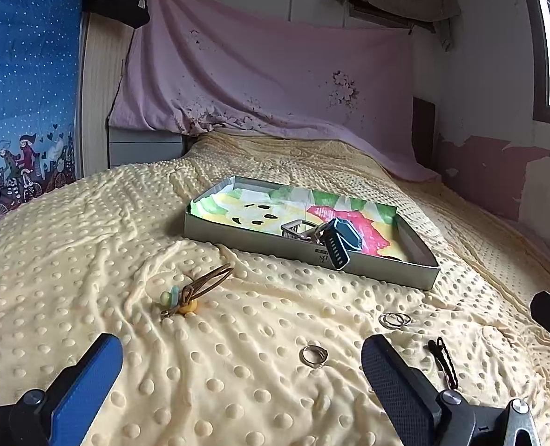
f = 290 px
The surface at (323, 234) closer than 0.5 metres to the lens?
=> yes
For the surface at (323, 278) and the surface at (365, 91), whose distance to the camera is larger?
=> the surface at (365, 91)
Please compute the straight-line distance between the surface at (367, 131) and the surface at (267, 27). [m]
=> 0.881 metres
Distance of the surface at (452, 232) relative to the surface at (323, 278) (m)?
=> 0.715 metres
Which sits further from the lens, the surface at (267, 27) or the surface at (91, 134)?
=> the surface at (267, 27)
